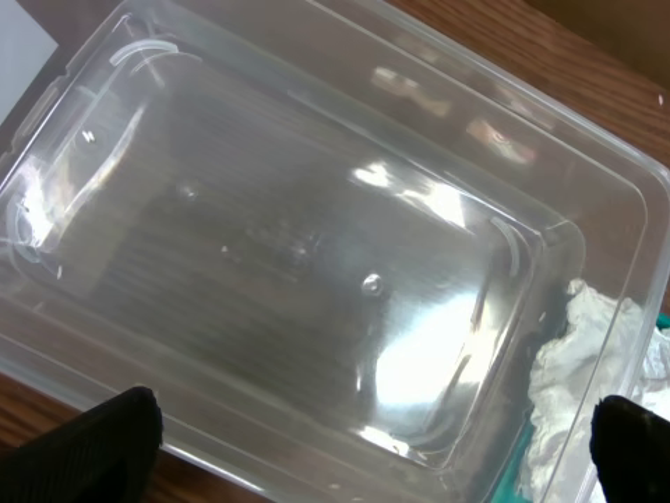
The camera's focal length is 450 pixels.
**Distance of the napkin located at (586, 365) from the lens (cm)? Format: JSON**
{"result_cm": 24.2}

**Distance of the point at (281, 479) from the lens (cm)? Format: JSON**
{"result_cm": 25.5}

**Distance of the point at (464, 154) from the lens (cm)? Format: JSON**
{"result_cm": 27.0}

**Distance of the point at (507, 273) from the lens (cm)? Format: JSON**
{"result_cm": 27.5}

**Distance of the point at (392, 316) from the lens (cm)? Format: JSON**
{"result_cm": 26.9}

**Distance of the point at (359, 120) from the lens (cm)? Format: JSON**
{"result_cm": 28.2}

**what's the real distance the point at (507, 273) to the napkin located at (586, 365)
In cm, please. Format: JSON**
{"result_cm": 6.9}

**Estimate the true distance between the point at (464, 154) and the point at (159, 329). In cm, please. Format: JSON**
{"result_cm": 20.3}

